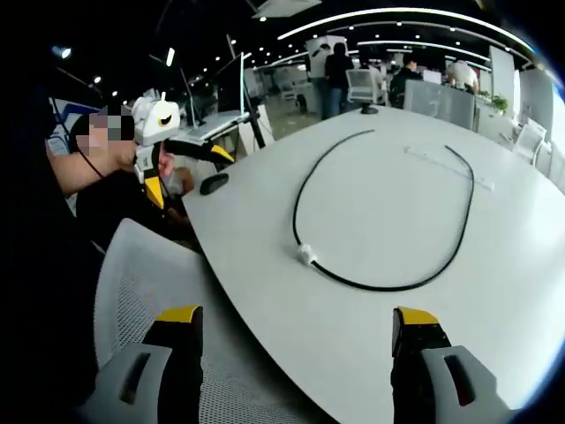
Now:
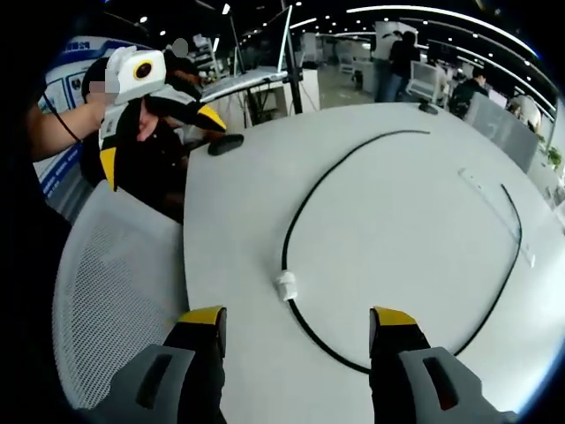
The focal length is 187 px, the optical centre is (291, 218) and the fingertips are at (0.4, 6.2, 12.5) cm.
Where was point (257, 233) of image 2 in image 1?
[267, 235]
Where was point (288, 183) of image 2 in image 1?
[277, 195]
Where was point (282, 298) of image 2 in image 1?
[306, 262]
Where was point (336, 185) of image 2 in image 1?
[316, 186]
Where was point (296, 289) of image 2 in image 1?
[314, 253]
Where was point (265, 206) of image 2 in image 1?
[265, 218]
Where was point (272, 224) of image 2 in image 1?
[276, 226]
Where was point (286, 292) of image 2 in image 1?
[308, 257]
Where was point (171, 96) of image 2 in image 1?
[187, 140]
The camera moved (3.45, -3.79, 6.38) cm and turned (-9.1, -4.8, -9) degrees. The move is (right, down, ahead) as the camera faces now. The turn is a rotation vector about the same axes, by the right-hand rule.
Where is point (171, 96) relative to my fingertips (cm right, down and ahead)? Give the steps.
Match in image 1: (187, 140)
Lens distortion: too large to triangulate
Depth ≈ 16.2 cm
Right of the camera ≈ -15.1 cm
Down from the camera ≈ -15.4 cm
Offset = (right, down, depth) - fingertips = (-15.1, -15.4, 16.2) - (0.4, 6.2, 12.5) = (-15.5, -21.6, 3.7) cm
Would closing now pinch that exact spot? no
